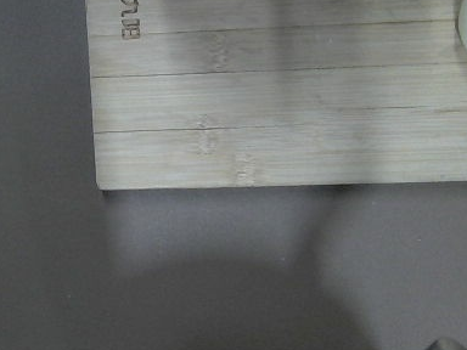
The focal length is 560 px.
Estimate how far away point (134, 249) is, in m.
0.34
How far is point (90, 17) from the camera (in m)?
0.31
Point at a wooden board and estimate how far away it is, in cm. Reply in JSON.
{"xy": [320, 72], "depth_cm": 30.3}
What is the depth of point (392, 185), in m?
0.32
